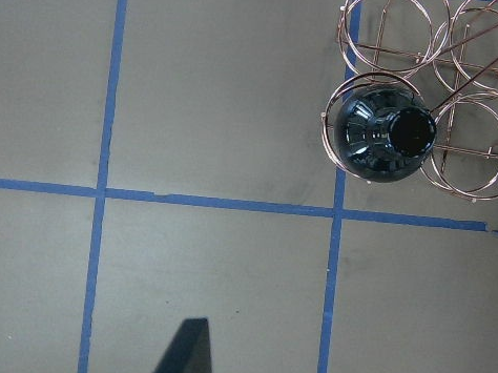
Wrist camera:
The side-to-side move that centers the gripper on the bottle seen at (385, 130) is 2.2 cm to the right.
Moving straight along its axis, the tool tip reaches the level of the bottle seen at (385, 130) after 10.1 cm.
